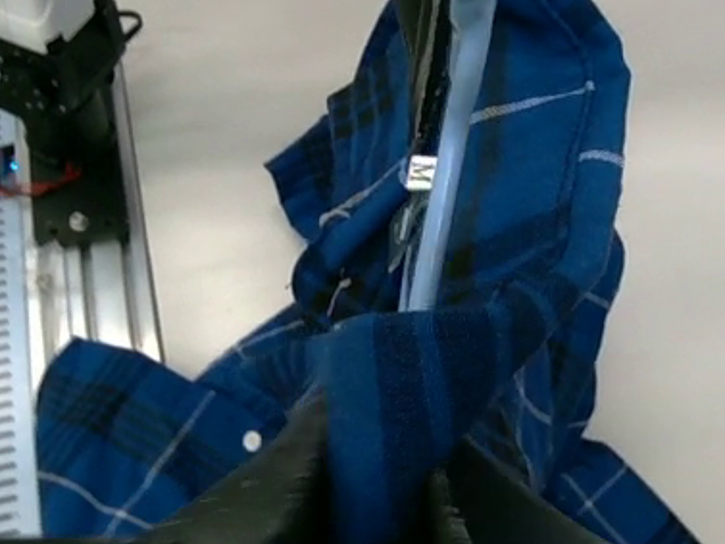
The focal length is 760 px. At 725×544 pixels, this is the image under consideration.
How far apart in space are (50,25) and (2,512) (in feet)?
1.019

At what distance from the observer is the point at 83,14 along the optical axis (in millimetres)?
506

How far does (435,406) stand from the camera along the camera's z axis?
10.2 centimetres

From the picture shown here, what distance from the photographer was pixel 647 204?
65.8 centimetres

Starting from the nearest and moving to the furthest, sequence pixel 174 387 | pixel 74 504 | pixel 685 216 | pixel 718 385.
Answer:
pixel 74 504 → pixel 174 387 → pixel 718 385 → pixel 685 216

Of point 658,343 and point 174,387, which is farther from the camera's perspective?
point 658,343

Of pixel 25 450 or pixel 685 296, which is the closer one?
pixel 25 450

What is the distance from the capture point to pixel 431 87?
194 mm

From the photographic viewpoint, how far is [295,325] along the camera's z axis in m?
0.552

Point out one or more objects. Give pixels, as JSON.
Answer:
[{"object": "hanger wire", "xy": [450, 120]}, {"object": "shirt", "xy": [547, 216]}]

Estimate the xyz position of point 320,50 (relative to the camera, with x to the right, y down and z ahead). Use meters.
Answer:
(-0.039, -0.207, 0.716)

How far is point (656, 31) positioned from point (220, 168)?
1.545 feet

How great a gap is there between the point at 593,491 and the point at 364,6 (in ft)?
1.652

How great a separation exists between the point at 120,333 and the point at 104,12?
0.734 feet

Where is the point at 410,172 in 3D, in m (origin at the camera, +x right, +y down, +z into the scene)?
(0.012, -0.025, 0.187)

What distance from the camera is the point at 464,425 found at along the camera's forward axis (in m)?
0.107

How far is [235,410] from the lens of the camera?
1.636 ft

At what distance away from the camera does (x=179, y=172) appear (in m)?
0.635
